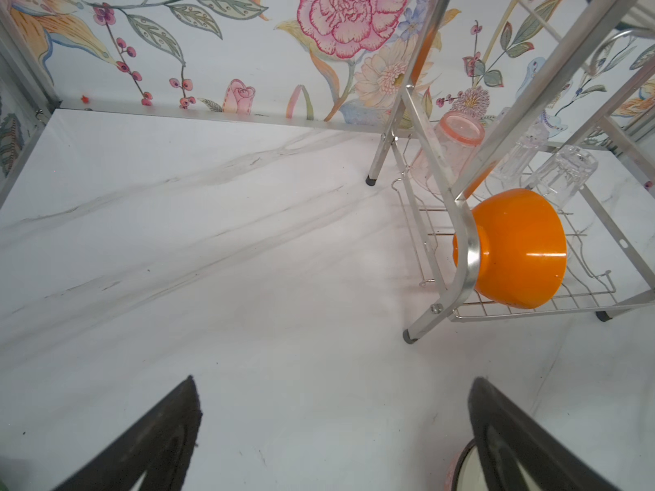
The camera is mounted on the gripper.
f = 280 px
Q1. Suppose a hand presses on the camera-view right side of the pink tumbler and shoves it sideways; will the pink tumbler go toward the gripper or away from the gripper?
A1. toward the gripper

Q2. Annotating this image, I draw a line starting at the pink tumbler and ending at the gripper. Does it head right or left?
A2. left

